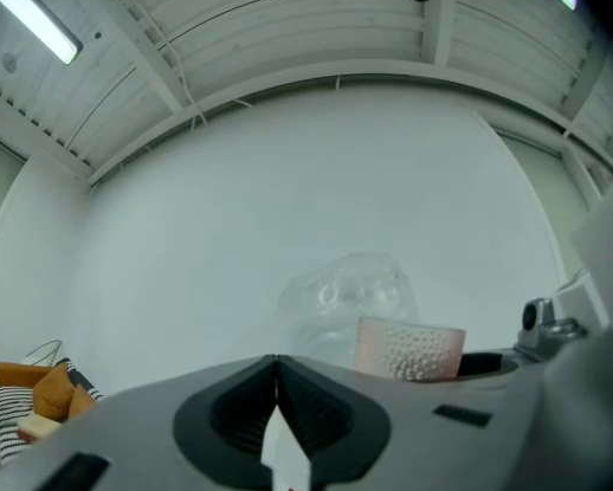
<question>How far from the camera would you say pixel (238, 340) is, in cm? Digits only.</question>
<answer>51.5</answer>
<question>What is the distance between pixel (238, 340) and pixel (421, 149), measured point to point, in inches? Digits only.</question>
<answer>43.6</answer>
